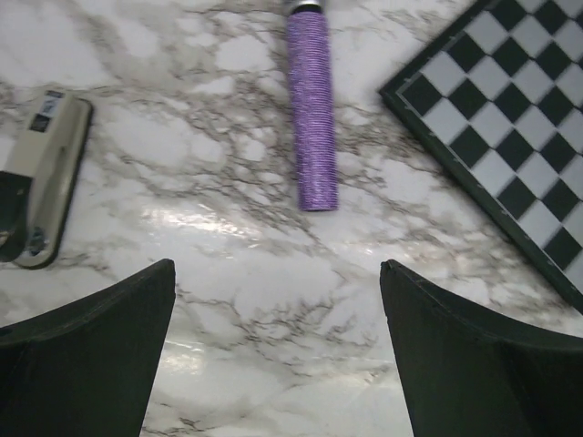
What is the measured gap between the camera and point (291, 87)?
333mm

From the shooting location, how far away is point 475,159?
0.355 meters

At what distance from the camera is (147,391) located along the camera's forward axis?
0.120 metres

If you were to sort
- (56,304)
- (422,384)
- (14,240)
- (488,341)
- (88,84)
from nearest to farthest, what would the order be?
(488,341) < (422,384) < (14,240) < (56,304) < (88,84)

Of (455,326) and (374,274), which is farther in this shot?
(374,274)

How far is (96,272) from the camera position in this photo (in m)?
0.318

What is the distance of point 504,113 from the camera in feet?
1.195

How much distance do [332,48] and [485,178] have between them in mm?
205

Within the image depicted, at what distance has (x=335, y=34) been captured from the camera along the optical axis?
1.213 feet

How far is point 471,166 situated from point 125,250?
1.122 feet

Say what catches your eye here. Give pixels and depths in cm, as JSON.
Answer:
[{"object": "purple cylinder", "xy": [311, 109], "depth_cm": 32.0}, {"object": "pale silver-tan bar", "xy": [46, 174], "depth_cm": 28.6}]

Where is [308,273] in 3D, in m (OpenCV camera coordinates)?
(0.014, 0.049, 0.344)

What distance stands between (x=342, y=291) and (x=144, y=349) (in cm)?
25.1

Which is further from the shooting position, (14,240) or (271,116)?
(271,116)

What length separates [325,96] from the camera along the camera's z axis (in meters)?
0.324

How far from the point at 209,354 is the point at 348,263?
0.156 meters

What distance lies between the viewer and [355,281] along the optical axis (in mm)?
349

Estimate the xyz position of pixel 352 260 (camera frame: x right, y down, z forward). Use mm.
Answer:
(57, 37, 350)
